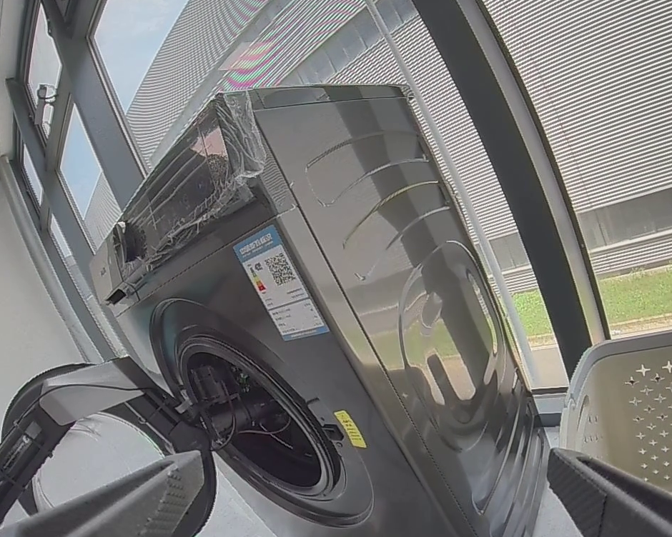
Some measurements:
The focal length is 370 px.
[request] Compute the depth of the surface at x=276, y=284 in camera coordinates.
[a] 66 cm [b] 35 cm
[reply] [b]
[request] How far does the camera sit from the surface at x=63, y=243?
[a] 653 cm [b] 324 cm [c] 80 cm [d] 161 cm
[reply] [b]
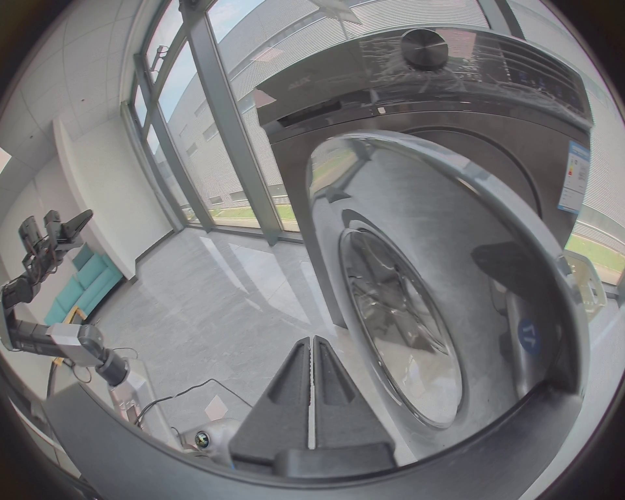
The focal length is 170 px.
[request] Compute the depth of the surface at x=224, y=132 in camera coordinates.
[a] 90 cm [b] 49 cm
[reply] [a]
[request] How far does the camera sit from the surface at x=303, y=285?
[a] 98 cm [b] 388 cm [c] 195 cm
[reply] [a]
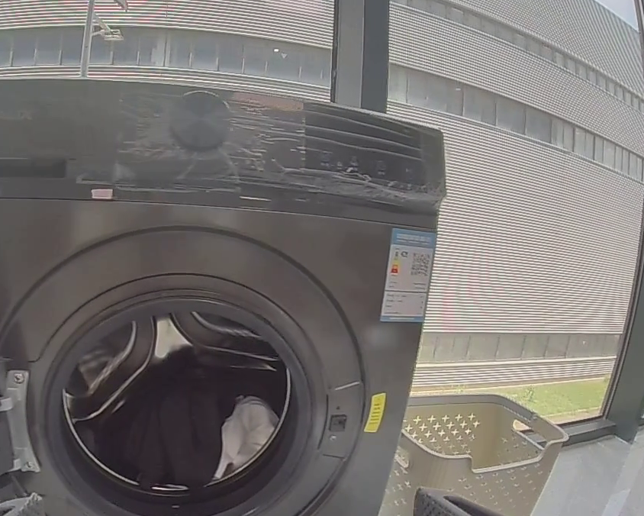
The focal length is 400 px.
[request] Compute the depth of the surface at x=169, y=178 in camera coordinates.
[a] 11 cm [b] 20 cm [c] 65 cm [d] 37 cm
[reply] [d]
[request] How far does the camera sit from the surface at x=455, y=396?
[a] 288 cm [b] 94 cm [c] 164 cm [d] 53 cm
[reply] [b]
